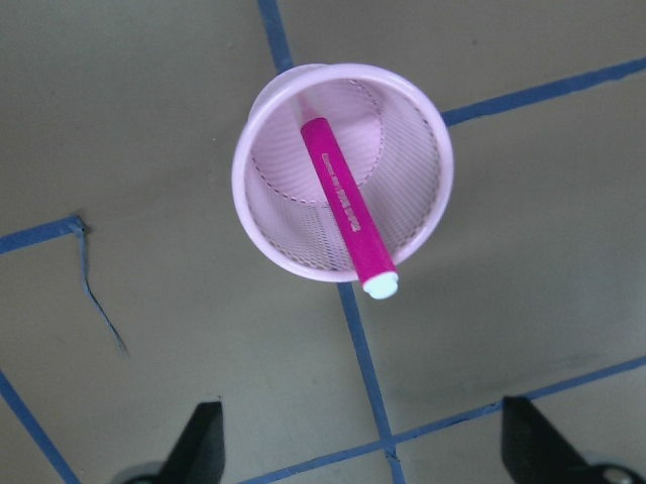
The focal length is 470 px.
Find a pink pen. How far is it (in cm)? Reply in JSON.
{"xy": [343, 207], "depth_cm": 20.6}
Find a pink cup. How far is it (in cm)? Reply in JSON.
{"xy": [429, 201], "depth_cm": 20.3}
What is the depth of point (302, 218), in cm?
25.9
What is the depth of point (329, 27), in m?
0.251
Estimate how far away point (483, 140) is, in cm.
29.2
